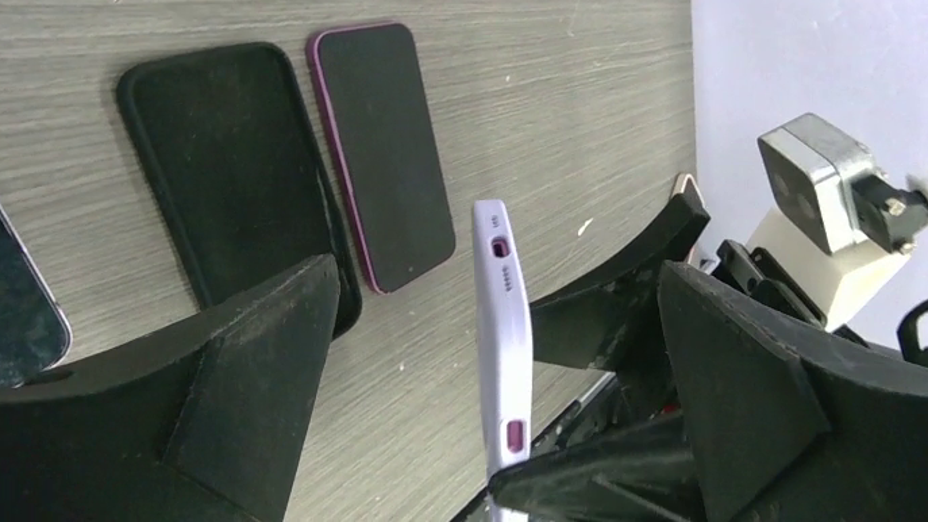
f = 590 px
Prompt: Can you estimate how far the black case at x=183, y=126 is from the phone at x=361, y=56?
Response: The phone at x=361, y=56 and the black case at x=183, y=126 sit about 102 mm from each other.

Prompt: In this picture, how far from the camera is the black case at x=183, y=126?
Response: The camera's distance to the black case at x=183, y=126 comes out to 246 mm.

Prompt: Camera-to-phone at x=361, y=56 range?
Response: In this image, the depth of the phone at x=361, y=56 is roughly 314 mm.

